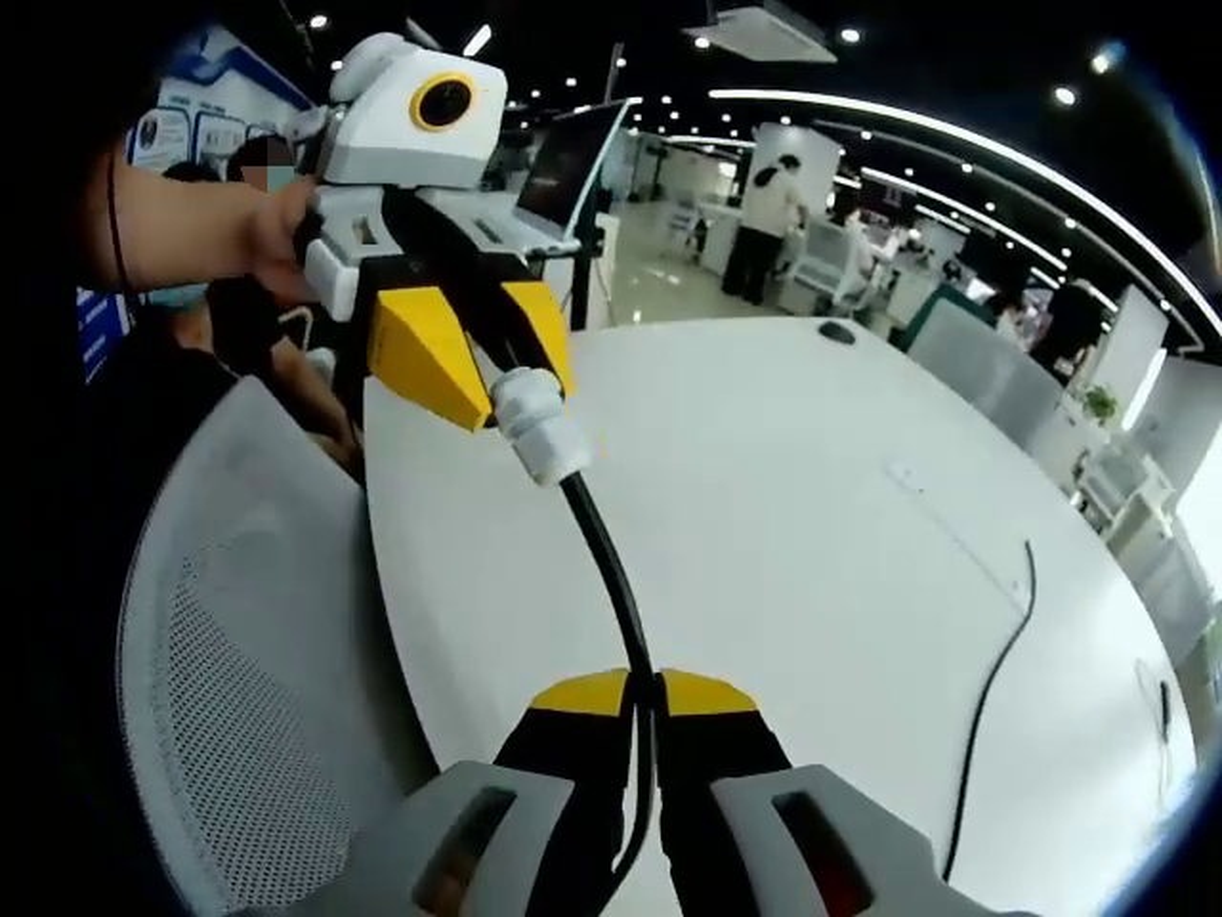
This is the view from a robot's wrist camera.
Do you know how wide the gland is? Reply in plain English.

It's about 0.018 m across.

